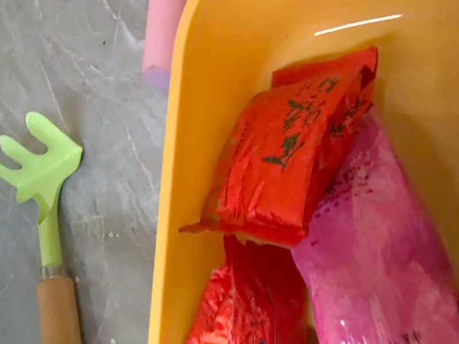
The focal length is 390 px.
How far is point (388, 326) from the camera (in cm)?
13.2
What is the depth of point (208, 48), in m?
0.165
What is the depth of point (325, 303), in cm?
14.3
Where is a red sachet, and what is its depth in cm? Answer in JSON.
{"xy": [289, 142], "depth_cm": 14.4}
